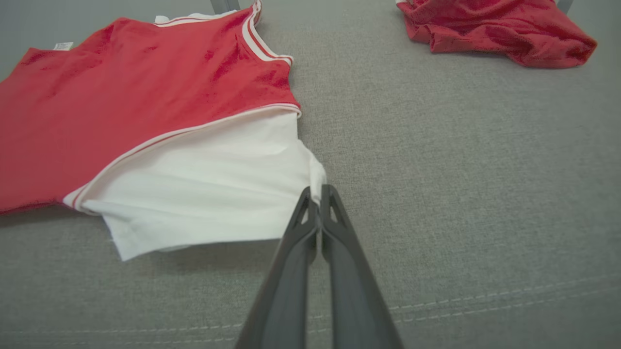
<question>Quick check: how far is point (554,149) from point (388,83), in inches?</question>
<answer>About 4.8 in</answer>
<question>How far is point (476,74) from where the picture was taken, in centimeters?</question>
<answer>About 19.9 cm</answer>
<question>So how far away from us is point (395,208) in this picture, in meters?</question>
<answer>About 0.140 m</answer>
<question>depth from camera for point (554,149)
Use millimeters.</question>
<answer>About 146 mm</answer>
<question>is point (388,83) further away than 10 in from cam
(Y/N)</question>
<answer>N</answer>
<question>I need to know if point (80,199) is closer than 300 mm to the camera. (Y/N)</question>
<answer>Y</answer>
